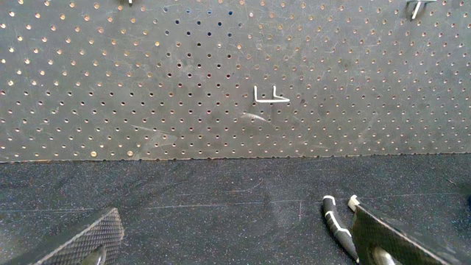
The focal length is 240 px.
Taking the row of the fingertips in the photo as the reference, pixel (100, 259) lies below it.
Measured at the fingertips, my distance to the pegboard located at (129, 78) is 0.273 metres.
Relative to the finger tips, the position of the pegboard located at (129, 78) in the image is higher.
